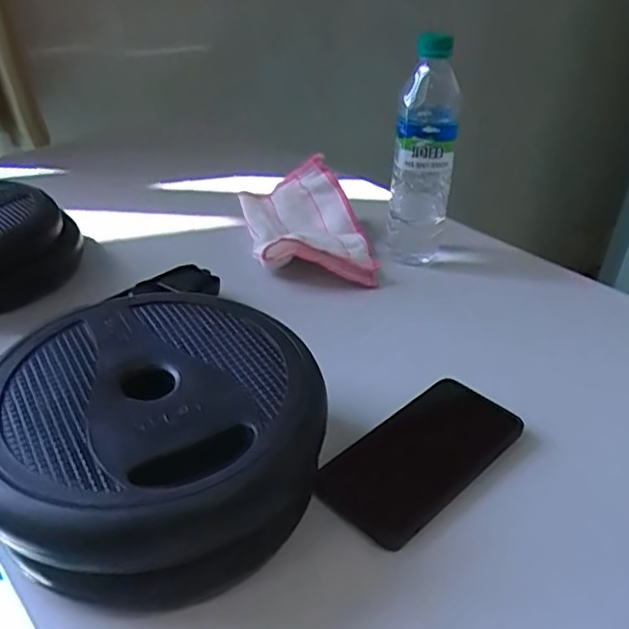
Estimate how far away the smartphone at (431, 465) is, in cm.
42.8
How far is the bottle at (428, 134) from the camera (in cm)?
62.1
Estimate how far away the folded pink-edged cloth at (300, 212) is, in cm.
67.0
